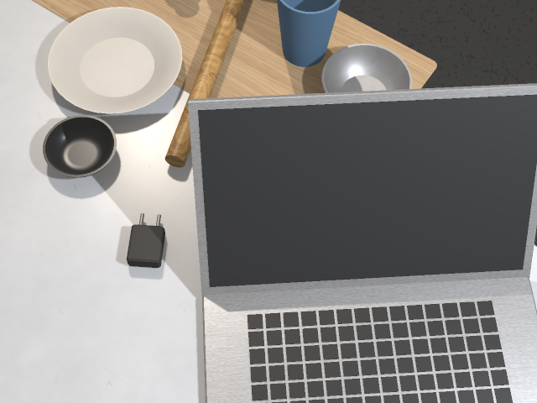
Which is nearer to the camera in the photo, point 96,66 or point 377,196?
point 377,196

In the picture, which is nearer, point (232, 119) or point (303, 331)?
point (232, 119)

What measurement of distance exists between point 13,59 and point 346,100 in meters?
0.48

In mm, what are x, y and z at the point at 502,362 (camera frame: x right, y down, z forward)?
(242, 166, 875)

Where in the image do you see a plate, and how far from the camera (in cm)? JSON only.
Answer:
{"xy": [115, 60], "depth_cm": 106.3}

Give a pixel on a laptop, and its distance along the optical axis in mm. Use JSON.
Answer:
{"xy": [367, 245], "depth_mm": 891}

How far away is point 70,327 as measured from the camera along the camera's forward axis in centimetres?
89.9

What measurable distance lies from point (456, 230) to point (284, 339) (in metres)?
0.21

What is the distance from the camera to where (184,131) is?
0.99 metres

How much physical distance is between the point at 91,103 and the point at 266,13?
262 mm

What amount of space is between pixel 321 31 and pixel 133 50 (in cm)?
24.4

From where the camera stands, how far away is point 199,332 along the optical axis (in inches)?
35.38

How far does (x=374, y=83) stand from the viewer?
1053 millimetres

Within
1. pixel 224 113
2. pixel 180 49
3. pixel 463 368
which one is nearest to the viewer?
pixel 224 113

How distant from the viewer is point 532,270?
939mm

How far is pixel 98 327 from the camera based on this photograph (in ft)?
2.95

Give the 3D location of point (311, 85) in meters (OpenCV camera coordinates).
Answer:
(0.054, -0.145, 1.055)

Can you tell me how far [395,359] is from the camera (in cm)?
87.5

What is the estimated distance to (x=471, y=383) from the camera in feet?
2.83
